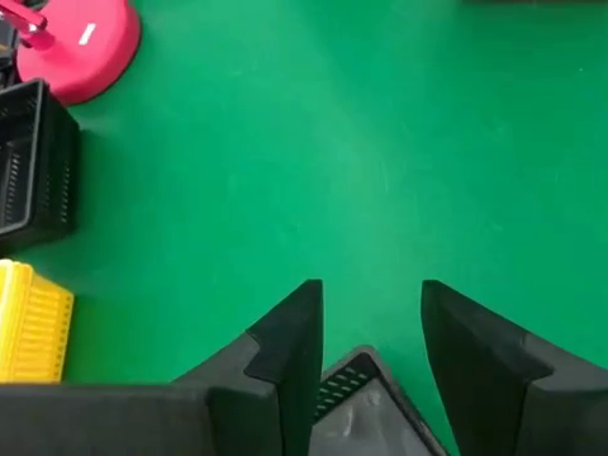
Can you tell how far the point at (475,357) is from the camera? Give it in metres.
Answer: About 0.071 metres.
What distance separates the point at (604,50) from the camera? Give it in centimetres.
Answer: The camera is 29.7 centimetres from the point at (604,50).
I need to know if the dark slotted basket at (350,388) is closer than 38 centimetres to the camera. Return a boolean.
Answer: true
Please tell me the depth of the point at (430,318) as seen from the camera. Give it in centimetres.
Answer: I'd say 9.6 centimetres.
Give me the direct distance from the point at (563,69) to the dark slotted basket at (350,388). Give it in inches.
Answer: It's about 11.3 inches.
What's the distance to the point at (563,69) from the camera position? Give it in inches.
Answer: I'd estimate 11.9 inches.
